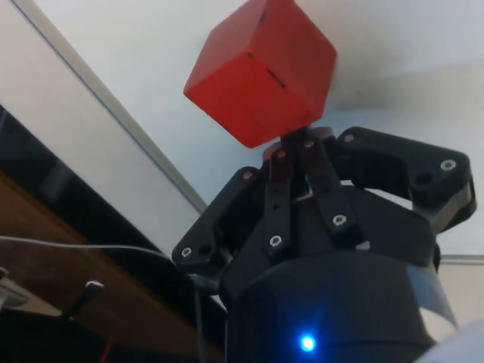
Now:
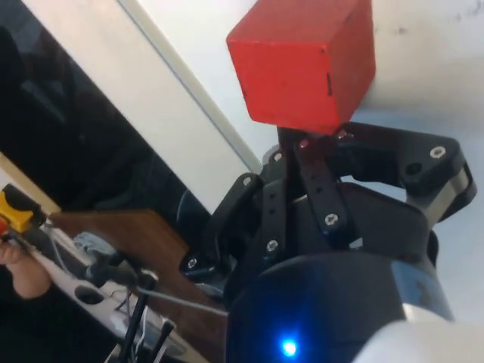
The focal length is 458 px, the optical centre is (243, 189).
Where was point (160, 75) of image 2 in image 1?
out of view
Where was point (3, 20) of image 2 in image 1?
out of view
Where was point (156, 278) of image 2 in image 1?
out of view
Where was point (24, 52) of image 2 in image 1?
out of view
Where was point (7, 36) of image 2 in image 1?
out of view
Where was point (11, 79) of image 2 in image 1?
out of view
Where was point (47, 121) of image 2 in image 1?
out of view
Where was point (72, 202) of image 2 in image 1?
out of view
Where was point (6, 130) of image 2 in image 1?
out of view
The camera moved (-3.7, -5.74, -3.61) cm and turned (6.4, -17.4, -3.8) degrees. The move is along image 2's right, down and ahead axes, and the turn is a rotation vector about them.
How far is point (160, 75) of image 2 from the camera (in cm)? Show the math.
Same point in image 1: out of view, so can't triangulate
Estimated depth ≈ 36.0 cm
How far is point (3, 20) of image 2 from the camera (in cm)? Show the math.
Same point in image 1: out of view, so can't triangulate
Estimated depth ≈ 152.8 cm
